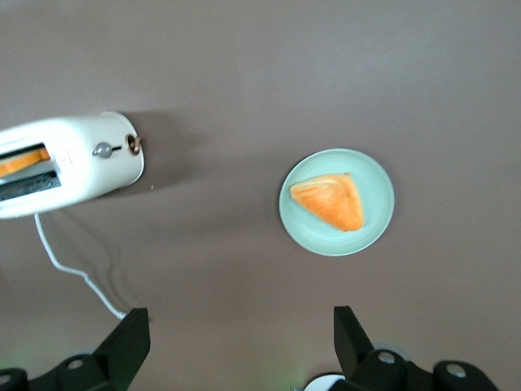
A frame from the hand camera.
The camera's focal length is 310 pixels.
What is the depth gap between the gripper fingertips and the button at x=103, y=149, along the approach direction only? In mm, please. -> Approx. 311 mm.
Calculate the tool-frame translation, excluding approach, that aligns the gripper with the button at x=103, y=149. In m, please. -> It's 0.225 m to the left and 0.082 m up in the gripper's frame.
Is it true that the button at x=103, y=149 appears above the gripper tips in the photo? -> Yes.
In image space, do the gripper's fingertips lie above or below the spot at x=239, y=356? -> In the photo, the gripper's fingertips are above the spot at x=239, y=356.
